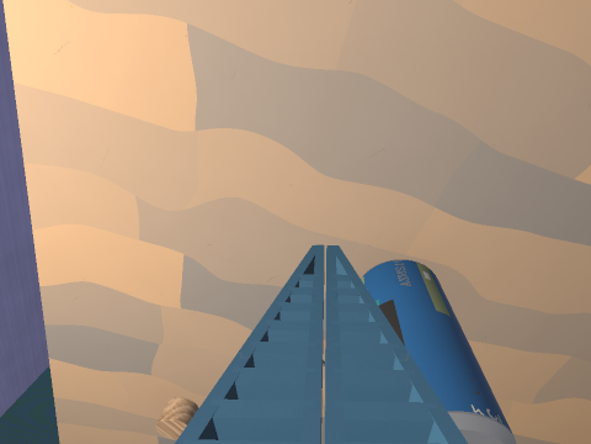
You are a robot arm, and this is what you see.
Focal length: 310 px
**For the TCP to reach the can at (x=438, y=347), what translation is needed in the TCP frame, in metres? Use signs: + is right and down and forward.**
[0.058, 0.069, 0.021]

**Which side of the fingers is the cylinder at (x=176, y=417) on, and how far over, in metres? Use signs: + is right.**
-0.145

**What is the remaining forward travel for the fingers to reach the cylinder at (x=176, y=417), in metres?**
0.085

